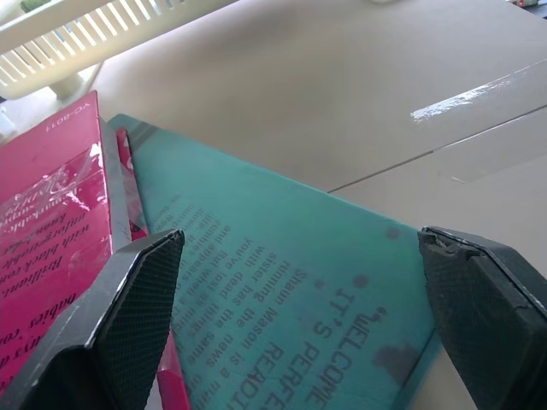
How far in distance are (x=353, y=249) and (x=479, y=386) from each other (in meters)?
0.048

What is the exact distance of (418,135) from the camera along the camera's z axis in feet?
0.488

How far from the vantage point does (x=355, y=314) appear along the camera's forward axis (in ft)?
0.311

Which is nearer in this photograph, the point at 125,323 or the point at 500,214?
the point at 125,323

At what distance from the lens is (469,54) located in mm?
168

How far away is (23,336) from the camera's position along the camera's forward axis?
10.7cm

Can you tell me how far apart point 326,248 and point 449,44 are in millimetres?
142

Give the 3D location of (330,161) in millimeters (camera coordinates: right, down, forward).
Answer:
(28, -19, 151)

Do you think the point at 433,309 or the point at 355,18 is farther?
the point at 355,18

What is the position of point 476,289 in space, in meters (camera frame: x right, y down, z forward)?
(0.044, 0.018, 0.070)

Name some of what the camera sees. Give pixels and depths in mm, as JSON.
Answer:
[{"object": "teal book", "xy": [291, 308], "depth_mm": 102}]

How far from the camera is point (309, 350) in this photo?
0.093 m

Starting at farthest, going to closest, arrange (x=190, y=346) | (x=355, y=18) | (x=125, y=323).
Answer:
(x=355, y=18), (x=190, y=346), (x=125, y=323)

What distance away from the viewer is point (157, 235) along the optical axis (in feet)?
0.309

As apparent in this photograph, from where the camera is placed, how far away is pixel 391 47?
0.194m

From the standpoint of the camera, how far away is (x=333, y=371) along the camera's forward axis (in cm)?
8.8

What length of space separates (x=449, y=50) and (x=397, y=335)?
0.156 m

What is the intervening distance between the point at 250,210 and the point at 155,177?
6.7 cm
